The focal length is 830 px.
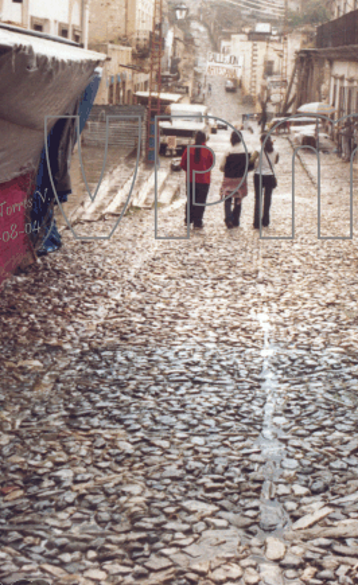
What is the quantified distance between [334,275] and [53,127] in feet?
9.72

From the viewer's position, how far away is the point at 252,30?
46114 millimetres

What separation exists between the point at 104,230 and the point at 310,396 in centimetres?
511

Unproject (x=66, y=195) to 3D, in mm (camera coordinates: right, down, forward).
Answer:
(-1147, -991, 8465)

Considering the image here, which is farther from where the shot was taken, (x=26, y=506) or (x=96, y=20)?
(x=96, y=20)

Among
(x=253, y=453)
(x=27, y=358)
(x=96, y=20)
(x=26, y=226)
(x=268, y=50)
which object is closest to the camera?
(x=253, y=453)

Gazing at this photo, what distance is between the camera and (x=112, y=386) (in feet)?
16.5

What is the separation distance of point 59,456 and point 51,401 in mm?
725

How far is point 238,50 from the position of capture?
47039 mm

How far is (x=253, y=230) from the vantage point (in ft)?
33.7

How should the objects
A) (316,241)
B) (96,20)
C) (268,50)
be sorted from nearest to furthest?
1. (316,241)
2. (96,20)
3. (268,50)

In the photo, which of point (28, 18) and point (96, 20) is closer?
point (28, 18)

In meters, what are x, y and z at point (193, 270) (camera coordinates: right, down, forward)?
(0.14, -0.21, 7.93)

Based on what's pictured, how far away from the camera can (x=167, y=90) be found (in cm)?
3058

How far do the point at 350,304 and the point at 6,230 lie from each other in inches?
114

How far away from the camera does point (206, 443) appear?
14.0ft

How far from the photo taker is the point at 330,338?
5953 mm

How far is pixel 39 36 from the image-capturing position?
25.2 feet

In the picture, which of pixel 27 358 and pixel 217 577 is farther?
pixel 27 358

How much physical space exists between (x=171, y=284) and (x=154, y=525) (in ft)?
13.1

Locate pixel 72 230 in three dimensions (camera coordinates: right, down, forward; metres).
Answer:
(-1.07, -0.62, 8.30)

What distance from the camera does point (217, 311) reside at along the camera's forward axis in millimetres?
6579

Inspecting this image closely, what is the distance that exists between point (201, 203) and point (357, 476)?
263 inches
